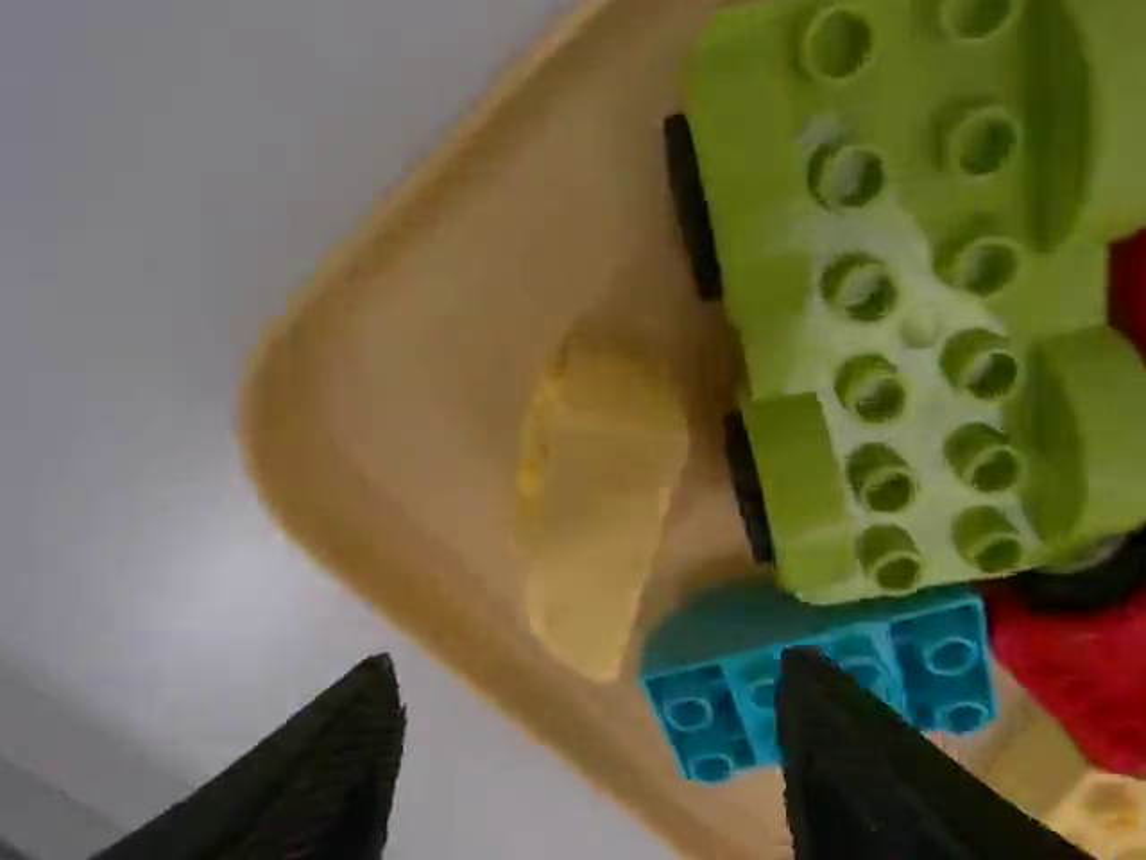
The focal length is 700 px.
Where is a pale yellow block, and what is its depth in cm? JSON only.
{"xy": [609, 502], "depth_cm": 10.7}
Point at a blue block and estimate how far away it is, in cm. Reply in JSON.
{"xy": [735, 701], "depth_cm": 13.9}
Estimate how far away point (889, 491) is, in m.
0.111
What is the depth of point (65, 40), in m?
0.112
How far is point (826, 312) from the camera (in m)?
0.099
